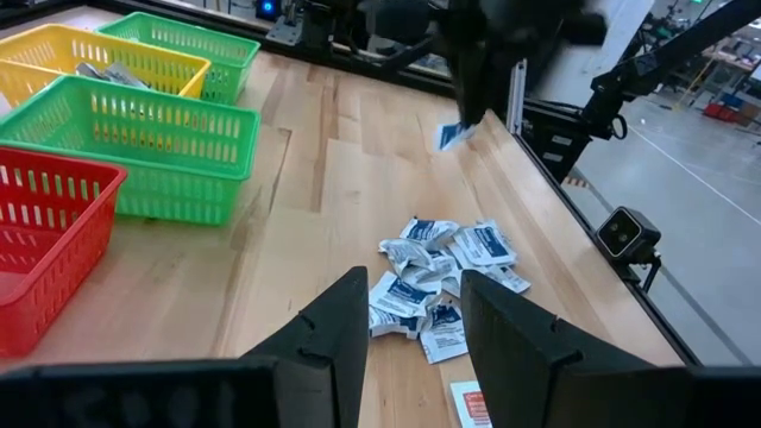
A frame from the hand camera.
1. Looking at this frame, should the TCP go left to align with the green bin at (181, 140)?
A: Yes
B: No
A
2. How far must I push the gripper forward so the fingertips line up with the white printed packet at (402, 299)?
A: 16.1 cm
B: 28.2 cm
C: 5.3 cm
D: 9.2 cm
A
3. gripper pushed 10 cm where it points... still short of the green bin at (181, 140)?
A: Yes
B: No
A
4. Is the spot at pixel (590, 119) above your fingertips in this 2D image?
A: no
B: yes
B
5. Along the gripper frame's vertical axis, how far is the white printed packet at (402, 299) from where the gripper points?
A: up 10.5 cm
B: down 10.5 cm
B
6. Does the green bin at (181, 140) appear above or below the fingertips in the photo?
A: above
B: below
A
